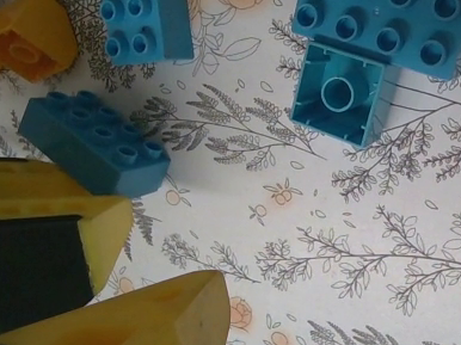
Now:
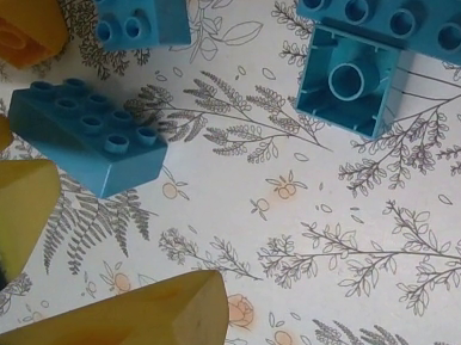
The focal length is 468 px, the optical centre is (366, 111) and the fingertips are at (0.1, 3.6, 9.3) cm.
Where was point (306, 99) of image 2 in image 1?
[300, 110]
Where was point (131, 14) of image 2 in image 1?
[139, 31]
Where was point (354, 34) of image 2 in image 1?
[344, 50]
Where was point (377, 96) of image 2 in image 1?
[366, 108]
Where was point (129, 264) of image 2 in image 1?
[133, 268]
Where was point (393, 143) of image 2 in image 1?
[382, 152]
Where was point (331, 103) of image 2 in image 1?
[324, 114]
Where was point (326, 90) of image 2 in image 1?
[319, 102]
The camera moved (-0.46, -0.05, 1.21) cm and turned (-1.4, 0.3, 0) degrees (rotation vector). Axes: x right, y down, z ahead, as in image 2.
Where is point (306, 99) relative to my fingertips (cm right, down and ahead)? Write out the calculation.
Same point in image 1: (300, 110)
Lens distortion: small
With the camera's turn undone = (300, 110) rotated by (1.4, -0.3, 0) degrees = (297, 99)
Shift in x = 297 − 306 = -9 px, too small to triangulate
Estimated depth ≈ 16.6 cm
Right of the camera = (x − centre x) × depth / focal length = (306 − 366) × 16.6 / 468 = -2.1 cm
Down from the camera = (y − centre y) × depth / focal length = (99 − 111) × 16.6 / 468 = -0.4 cm
Offset = (right, down, depth) − fingertips = (-2.1, -0.4, 16.6) − (0.1, 3.6, 9.3) = (-2.2, -4.0, 7.3) cm
Is that point where the fingertips would close? no
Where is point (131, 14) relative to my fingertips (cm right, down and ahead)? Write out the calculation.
Same point in image 1: (139, 31)
Lens distortion: small
With the camera's turn undone = (139, 31) rotated by (1.4, -0.3, 0) degrees = (135, 19)
Shift in y = 19 − 14 = 5 px, too small to triangulate
Estimated depth ≈ 19.0 cm
Right of the camera = (x − centre x) × depth / focal length = (131 − 366) × 19.0 / 468 = -9.5 cm
Down from the camera = (y − centre y) × depth / focal length = (14 − 111) × 19.0 / 468 = -3.9 cm
Offset = (right, down, depth) − fingertips = (-9.5, -3.9, 19.0) − (0.1, 3.6, 9.3) = (-9.6, -7.5, 9.7) cm
Is that point where the fingertips would close? no
